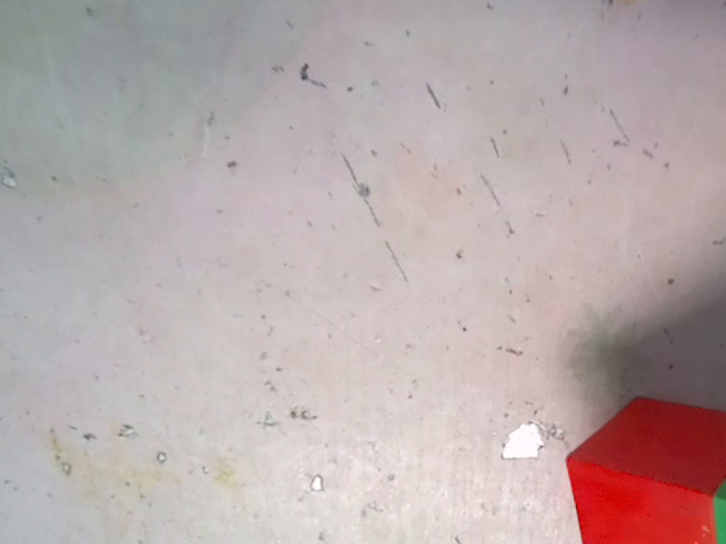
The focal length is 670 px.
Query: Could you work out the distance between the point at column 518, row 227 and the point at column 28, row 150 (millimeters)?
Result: 119 millimeters
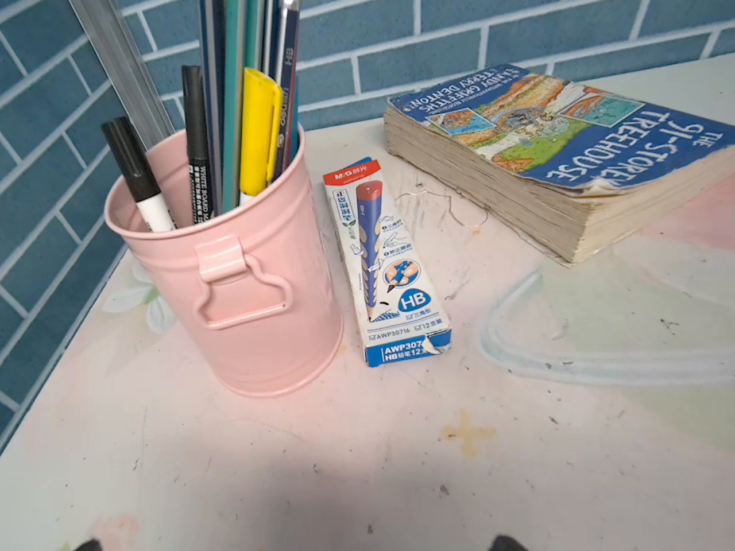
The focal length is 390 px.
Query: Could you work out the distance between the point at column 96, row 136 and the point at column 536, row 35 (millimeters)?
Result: 466 millimeters
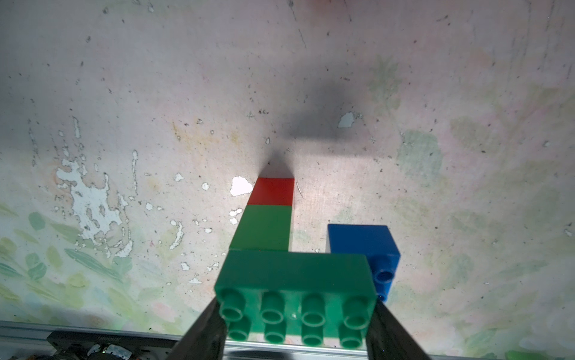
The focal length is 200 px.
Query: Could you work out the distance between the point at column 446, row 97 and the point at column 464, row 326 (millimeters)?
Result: 280 millimeters
